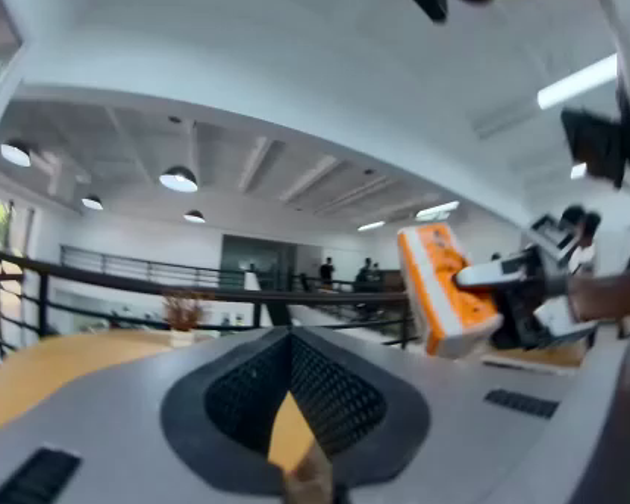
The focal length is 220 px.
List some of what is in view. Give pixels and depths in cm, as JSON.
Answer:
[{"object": "packet", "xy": [446, 288], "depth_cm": 26.3}]

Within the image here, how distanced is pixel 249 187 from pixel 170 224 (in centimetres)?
216.1

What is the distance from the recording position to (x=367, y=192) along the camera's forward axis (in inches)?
190.76

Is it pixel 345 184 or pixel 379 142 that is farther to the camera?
pixel 345 184

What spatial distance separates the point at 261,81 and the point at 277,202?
469.9 cm

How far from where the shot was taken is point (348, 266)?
21.452ft

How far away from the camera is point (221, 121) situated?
3.670ft

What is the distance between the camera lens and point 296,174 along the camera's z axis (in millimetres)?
4581

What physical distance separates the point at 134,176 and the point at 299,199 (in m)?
4.098

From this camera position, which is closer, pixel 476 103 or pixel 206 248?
pixel 476 103

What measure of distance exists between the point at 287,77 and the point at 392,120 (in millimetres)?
940

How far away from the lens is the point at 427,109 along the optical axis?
1.920 meters

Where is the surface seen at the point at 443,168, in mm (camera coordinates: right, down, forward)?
(1287, -776, 1972)

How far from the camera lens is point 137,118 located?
2.323 m

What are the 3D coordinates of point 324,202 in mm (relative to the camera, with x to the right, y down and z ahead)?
(264, -1282, 5721)

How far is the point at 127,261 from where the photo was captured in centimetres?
415.0

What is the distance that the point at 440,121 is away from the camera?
2.028m
